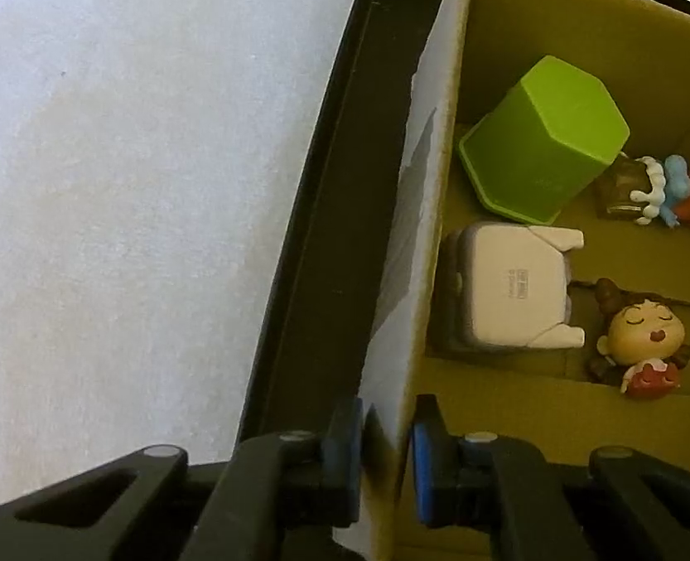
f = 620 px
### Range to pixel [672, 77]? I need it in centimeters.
22.1 cm

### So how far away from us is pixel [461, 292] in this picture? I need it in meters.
0.205 m

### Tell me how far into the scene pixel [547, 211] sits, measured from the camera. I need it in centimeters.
24.4 cm

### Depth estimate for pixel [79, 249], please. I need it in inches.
9.9 in

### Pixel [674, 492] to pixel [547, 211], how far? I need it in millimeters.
179 mm

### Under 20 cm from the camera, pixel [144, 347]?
no

